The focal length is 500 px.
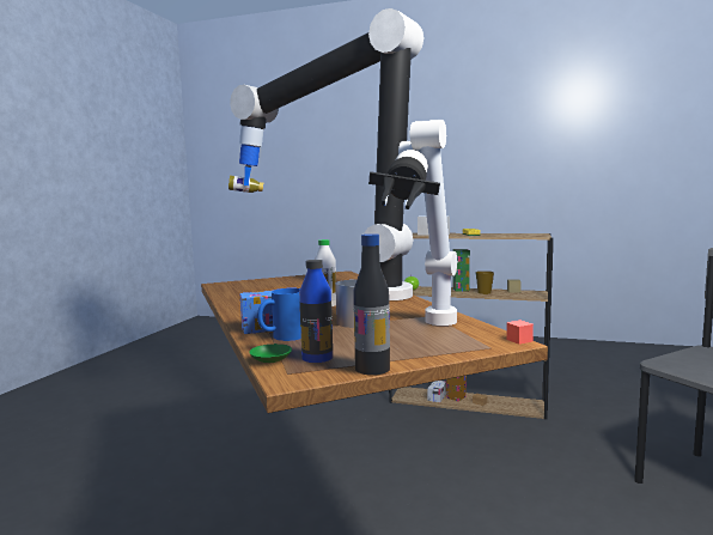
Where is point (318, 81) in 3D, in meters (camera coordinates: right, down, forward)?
(-0.108, -0.532, 1.441)

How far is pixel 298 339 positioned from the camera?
3.435 ft

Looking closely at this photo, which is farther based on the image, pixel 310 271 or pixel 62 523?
pixel 62 523

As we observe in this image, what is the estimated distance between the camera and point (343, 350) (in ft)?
3.185

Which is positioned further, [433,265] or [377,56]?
[377,56]

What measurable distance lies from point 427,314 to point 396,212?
1.162 ft

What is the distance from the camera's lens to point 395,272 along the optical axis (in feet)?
4.583

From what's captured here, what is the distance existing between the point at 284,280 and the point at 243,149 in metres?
0.458

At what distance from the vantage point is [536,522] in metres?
1.663

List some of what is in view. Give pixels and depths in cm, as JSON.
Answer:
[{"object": "mug", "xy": [282, 314], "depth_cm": 103.2}, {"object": "bowl", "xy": [270, 352], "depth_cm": 95.0}, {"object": "bottle", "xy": [371, 311], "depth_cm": 82.0}, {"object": "block", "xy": [519, 332], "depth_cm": 97.9}]

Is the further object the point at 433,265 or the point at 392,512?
the point at 392,512

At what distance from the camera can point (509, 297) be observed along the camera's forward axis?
2367mm

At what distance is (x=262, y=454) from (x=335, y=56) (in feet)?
5.273

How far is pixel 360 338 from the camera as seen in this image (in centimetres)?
83.4

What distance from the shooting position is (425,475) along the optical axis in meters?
1.952

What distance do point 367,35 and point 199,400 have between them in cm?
211.5

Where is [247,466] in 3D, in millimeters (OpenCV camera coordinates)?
(-444, 807, 2058)

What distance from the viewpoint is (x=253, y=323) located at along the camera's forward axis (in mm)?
1102
